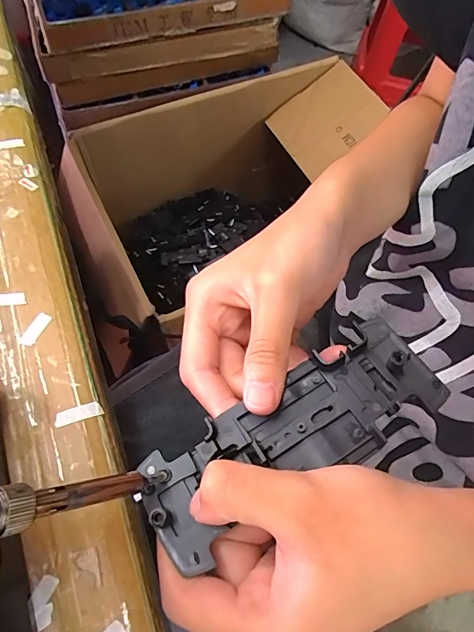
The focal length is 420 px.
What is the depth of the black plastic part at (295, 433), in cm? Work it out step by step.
Endpoints: (155, 531), (411, 351)
Real size ≈ 12.8 cm
Size in the image = √((411 − 155)² + (531 − 351)²) = 313 px
Distance = focal length × real size ÷ size in the image = 420 × 12.8 ÷ 313 = 17.2 cm
